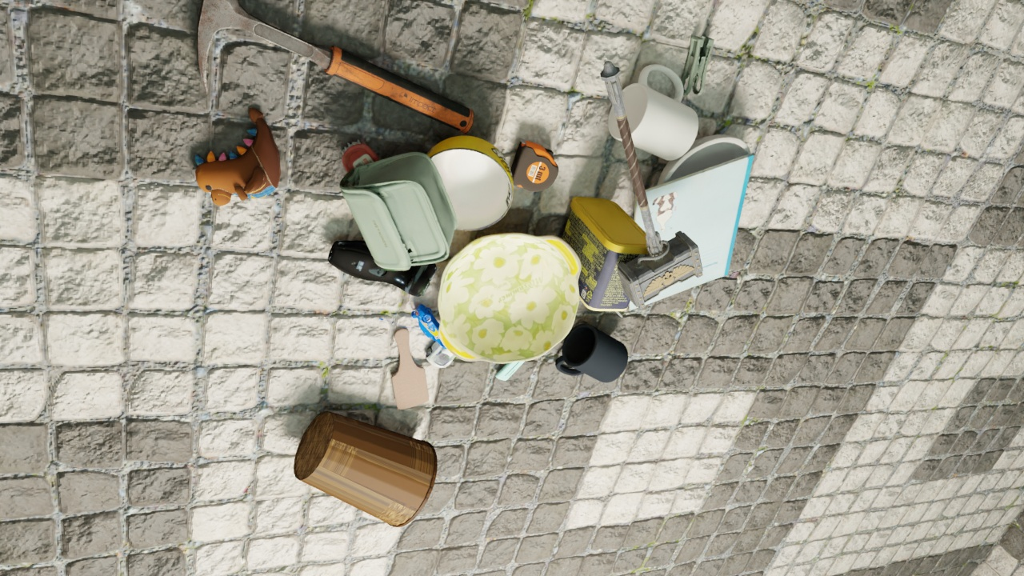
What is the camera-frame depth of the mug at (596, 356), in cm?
115.2
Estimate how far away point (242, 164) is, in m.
0.77
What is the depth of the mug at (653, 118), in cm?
95.3
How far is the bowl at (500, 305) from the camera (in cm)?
100.2
